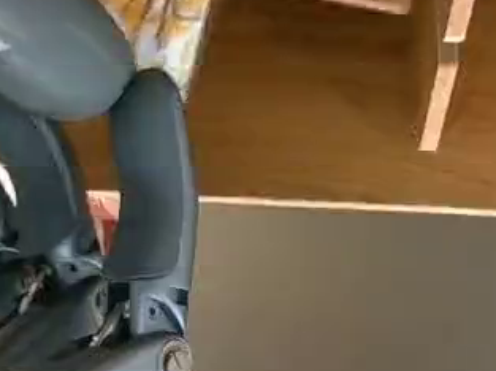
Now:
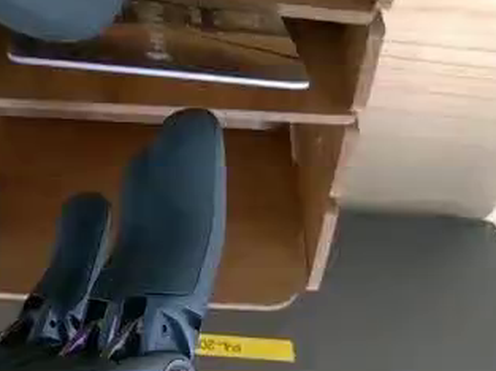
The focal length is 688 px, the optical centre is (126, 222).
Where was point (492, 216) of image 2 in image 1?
out of view
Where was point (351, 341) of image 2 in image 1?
out of view
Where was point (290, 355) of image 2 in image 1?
out of view
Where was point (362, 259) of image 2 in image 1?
out of view
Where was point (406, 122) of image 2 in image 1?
out of view
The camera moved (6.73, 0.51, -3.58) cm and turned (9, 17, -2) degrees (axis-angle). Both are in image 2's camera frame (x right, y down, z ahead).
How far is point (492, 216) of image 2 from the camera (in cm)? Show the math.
Same point in image 1: out of view, so can't triangulate
Depth ~ 42.9 cm
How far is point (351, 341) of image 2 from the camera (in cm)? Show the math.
Same point in image 1: out of view, so can't triangulate
Depth ~ 34.9 cm
